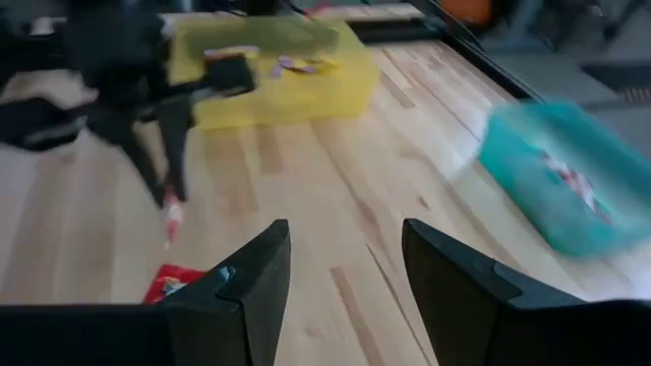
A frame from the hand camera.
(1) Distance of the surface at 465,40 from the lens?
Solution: The depth is 64.1 centimeters.
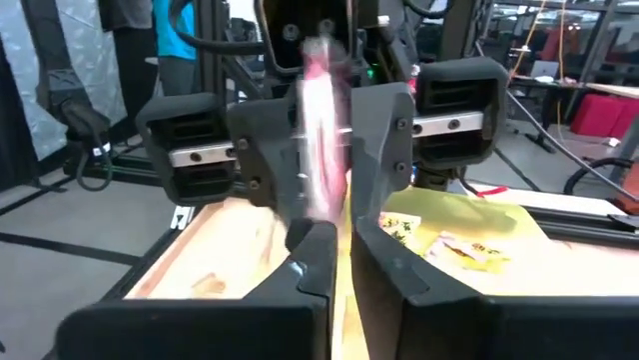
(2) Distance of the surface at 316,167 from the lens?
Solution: The depth is 13.1 centimeters.
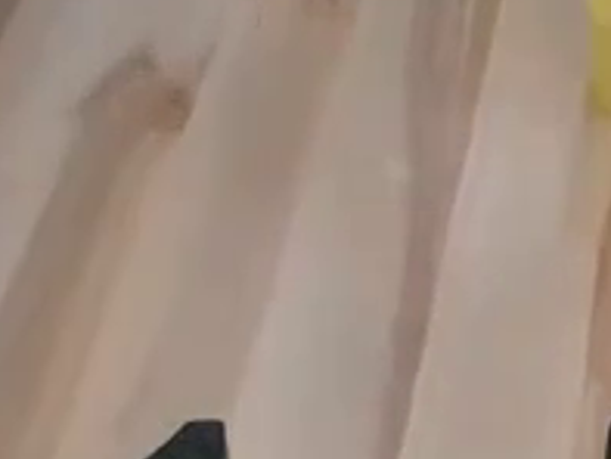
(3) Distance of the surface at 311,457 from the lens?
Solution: The depth is 26.3 centimeters.
